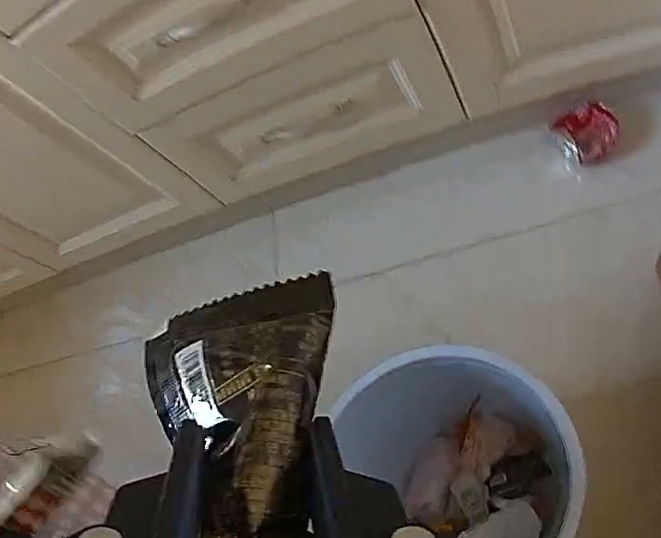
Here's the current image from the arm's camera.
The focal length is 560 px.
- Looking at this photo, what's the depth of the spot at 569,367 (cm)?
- ~67.5 centimetres
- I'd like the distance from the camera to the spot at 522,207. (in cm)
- ~78.2 centimetres
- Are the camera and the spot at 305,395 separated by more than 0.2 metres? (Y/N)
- N
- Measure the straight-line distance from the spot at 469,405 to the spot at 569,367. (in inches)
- ~6.4 inches
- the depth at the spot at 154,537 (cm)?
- ~8.3 centimetres
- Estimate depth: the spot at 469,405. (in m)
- ~0.624 metres
